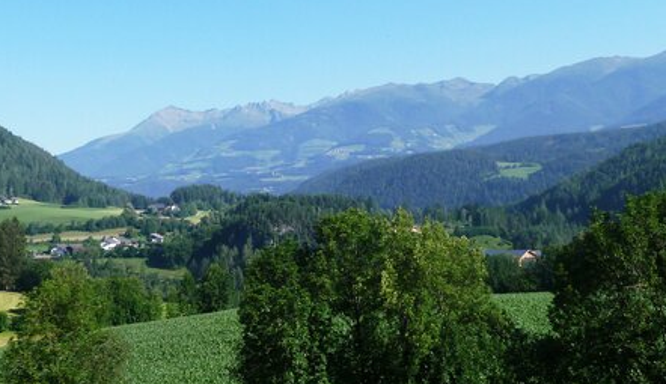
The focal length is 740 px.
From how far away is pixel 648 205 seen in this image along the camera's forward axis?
42544 millimetres

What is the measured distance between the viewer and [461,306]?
1713 inches

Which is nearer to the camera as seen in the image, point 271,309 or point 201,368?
point 271,309

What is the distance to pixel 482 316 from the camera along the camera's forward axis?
43.7 m

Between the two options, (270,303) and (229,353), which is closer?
(270,303)

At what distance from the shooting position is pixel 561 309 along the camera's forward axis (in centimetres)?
4261

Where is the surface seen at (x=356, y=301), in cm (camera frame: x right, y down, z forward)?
(130, 637, 4286)

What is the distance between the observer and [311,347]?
1582 inches

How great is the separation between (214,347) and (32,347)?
40.7 meters

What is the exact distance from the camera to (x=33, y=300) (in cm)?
3823

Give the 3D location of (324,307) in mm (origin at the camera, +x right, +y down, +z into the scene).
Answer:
(-506, 6547, 41609)

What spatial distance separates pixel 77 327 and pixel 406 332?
57.8ft

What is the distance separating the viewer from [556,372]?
4022 centimetres

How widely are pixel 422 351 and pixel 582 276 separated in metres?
10.7

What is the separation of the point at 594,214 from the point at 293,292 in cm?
1765

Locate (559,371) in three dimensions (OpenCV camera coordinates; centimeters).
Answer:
(1191, 949, 4004)

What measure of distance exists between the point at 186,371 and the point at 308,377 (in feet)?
97.0

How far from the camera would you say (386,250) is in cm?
4366

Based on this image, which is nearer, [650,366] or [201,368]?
[650,366]

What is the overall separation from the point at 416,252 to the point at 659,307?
502 inches

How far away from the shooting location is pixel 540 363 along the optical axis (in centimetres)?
4101
